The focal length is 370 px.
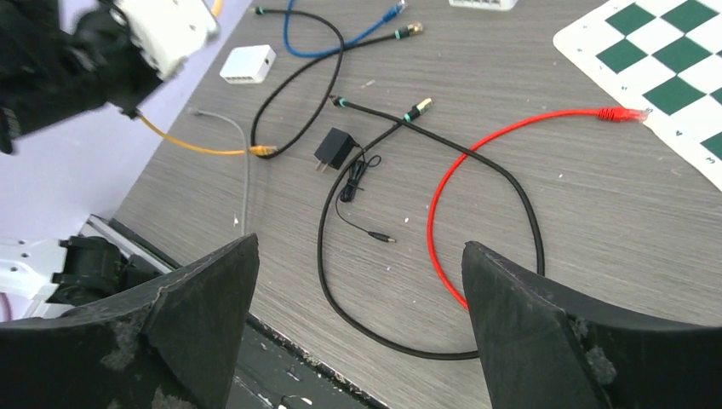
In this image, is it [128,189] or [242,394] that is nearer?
[242,394]

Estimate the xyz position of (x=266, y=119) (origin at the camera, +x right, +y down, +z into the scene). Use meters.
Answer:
(-0.166, -0.148, 0.633)

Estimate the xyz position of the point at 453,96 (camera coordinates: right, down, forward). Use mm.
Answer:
(119, -144, 486)

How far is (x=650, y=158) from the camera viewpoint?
0.357 m

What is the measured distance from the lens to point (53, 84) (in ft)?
0.900

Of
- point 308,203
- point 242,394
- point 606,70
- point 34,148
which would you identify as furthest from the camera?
point 34,148

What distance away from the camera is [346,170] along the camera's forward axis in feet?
1.643

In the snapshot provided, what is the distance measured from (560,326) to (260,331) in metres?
0.456

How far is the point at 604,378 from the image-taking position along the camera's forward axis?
6.1 cm

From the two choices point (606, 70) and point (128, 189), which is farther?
point (128, 189)

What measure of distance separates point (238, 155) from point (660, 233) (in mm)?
578

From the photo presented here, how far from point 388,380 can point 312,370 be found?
9.4 cm

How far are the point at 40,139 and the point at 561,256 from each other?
848 mm

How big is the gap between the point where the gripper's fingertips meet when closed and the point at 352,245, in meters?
0.314

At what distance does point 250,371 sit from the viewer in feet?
1.485

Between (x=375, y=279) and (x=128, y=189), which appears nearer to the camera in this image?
(x=375, y=279)

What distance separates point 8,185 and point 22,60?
0.547 m

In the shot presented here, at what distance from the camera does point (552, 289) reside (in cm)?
9.2

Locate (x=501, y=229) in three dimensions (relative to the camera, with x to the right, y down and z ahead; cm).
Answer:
(14.7, 2.5, 39.2)

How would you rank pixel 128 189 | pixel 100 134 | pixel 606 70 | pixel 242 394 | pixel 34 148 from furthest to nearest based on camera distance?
pixel 128 189 > pixel 100 134 > pixel 34 148 > pixel 242 394 > pixel 606 70

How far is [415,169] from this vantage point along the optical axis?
468 mm

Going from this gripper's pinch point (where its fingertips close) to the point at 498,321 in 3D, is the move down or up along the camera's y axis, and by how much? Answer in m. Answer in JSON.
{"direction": "down", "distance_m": 0.017}

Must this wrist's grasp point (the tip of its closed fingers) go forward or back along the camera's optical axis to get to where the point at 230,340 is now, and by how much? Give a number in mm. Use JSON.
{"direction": "back", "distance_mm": 29}

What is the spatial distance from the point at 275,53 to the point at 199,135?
8.42 inches

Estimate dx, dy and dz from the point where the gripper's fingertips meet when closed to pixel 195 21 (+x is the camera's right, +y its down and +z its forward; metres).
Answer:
(-0.126, -0.158, 0.131)

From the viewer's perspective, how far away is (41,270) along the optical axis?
42.6 centimetres

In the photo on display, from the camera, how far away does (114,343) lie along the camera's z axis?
6.5 cm
